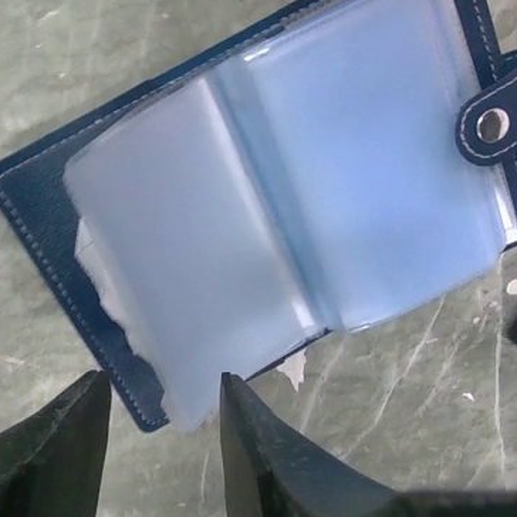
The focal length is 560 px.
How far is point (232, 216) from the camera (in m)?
0.17
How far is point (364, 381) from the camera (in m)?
0.21
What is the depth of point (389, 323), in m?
0.21
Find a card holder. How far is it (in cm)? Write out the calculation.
Location: (321, 173)
Edge pixels: (229, 42), (379, 322)
Apparent size = sqrt((379 - 229)^2 + (322 - 42)^2) = 318 px
Actual size: about 10.0 cm
Distance from the camera = focal length * actual size / apparent size = 560 * 10.0 / 318 = 17.6 cm
